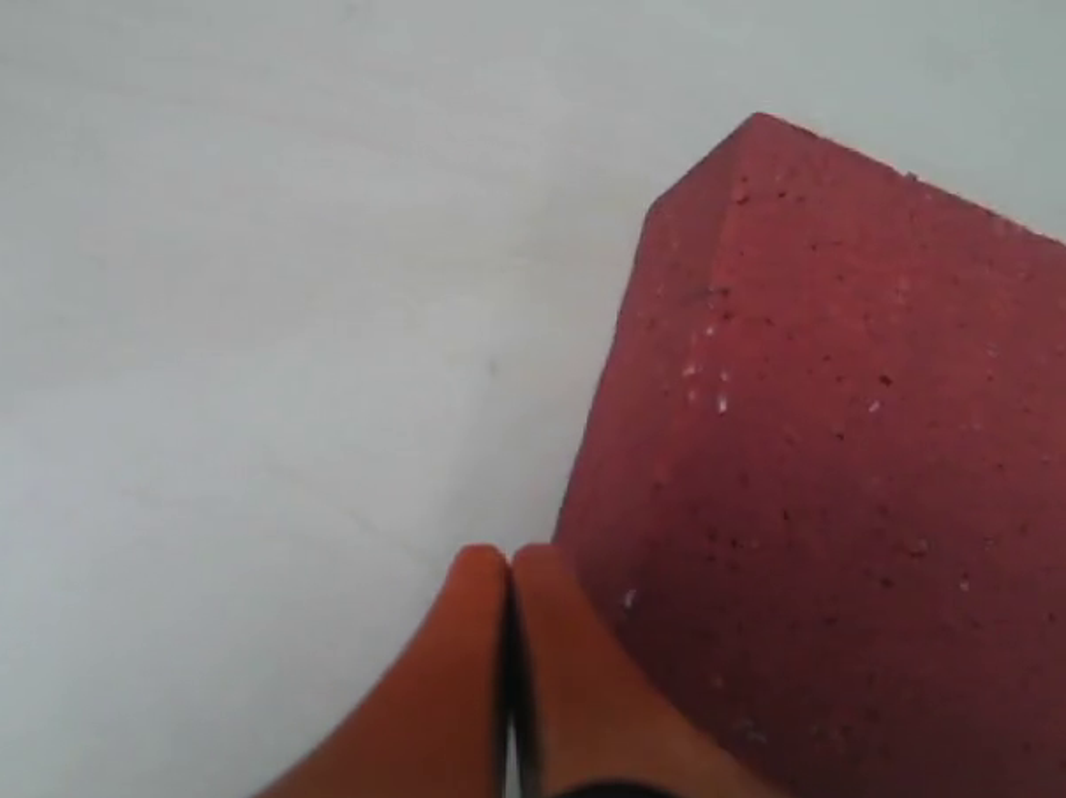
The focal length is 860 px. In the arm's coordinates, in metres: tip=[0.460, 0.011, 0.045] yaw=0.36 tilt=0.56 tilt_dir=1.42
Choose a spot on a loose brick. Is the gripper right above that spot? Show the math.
Loose brick: at (837, 509)
Spot straight below the gripper: (426, 575)
Error right in the image ≈ 0.052 m
Error up in the image ≈ 0.014 m
Image right, in the arm's axes = (cos(yaw), sin(yaw)) = (cos(0.36), sin(0.36)) = (0.936, 0.352)
Image up, in the arm's axes = (-sin(yaw), cos(yaw)) = (-0.352, 0.936)
Move = error right × image right + error up × image up = 0.052 × (0.936, 0.352) + 0.014 × (-0.352, 0.936) = (0.044, 0.031) m
Target = tip + move = (0.460, 0.011) + (0.044, 0.031) = (0.504, 0.042) m
Distance to move = √(0.044² + 0.031²) = 0.054 m
Lined up (within 0.02 m)? 0.054 ≥ 0.02, so no
